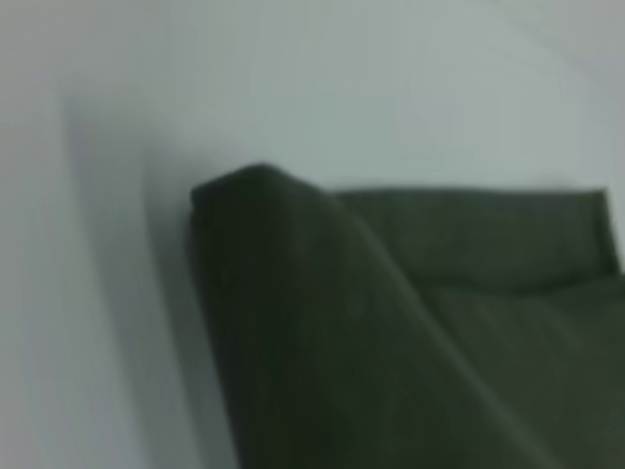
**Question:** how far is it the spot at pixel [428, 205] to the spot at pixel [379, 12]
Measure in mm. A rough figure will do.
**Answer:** 72

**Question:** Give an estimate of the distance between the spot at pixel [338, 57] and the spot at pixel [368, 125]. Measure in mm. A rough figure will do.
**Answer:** 24

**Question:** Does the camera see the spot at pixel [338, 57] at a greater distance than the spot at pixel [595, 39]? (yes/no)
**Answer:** No.

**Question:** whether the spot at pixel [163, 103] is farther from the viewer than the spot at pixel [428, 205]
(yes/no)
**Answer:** No.

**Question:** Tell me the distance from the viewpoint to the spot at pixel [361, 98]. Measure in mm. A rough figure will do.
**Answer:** 331

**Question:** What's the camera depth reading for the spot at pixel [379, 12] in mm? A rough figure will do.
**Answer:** 359

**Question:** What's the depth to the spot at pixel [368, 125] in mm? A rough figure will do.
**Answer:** 329

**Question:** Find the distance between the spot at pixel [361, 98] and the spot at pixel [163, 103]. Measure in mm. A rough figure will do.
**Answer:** 93

